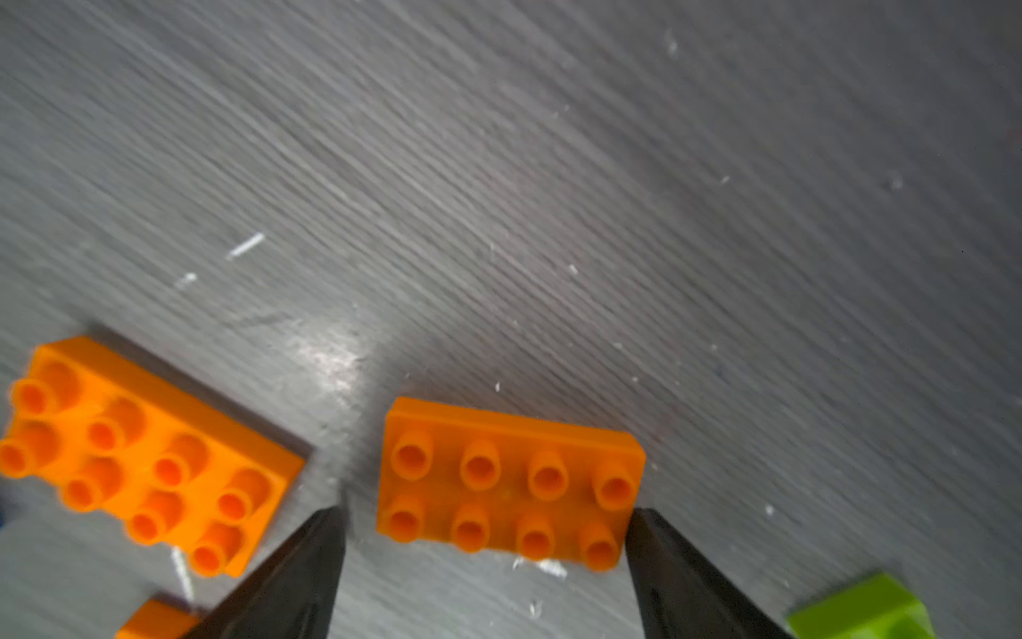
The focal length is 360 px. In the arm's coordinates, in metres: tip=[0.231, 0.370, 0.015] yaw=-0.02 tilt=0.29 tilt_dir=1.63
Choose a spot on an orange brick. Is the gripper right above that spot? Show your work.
Orange brick: pixel (509, 487)
Where the gripper would land: (498, 525)
Gap right in the picture: about 0.003 m
Gap up in the picture: about 0.017 m
Picture right, in the arm's axes = (cos(yaw), sin(yaw)) = (cos(-0.02), sin(-0.02)) = (1.000, -0.020)
Picture up, in the arm's axes = (-sin(yaw), cos(yaw)) = (0.020, 1.000)
Move = gap right * picture right + gap up * picture up = 0.003 * (1.000, -0.020) + 0.017 * (0.020, 1.000) = (0.003, 0.017) m
Goal = tip + move = (0.231, 0.370) + (0.003, 0.017) = (0.234, 0.387) m
Length of the move = sqrt(0.003^2 + 0.017^2) = 0.017 m
Lined up (within 0.02 m)? 0.017 < 0.02, so yes
